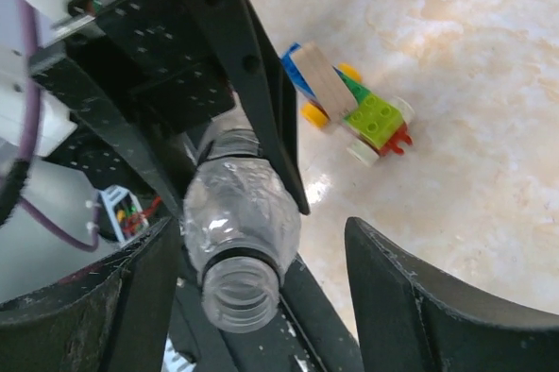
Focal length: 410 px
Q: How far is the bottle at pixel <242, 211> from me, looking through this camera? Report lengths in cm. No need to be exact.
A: 16 cm
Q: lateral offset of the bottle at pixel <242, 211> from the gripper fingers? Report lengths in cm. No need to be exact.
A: 1 cm to the left
